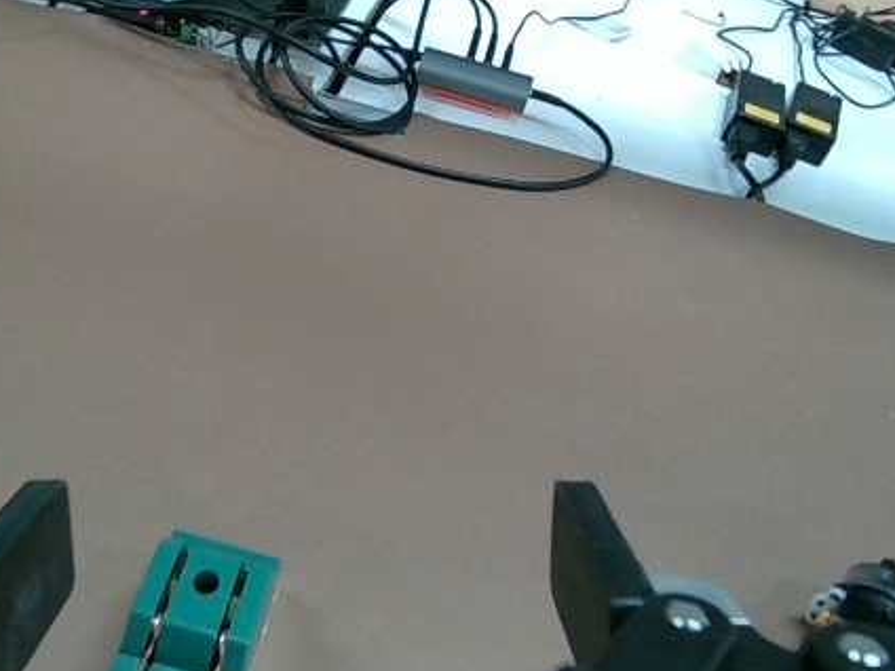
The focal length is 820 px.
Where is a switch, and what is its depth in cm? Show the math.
Location: (188, 625)
Opposite edges: (127, 624), (252, 661)
Size in pixels = √((252 - 127)² + (661 - 624)²) = 130 px
True size ≈ 4.2 cm
Depth = focal length · true size / size in pixels = 820 · 4.2 / 130 = 26.5 cm
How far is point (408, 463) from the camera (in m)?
0.39
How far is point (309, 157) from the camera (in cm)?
56.9
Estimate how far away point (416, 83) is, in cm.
65.4
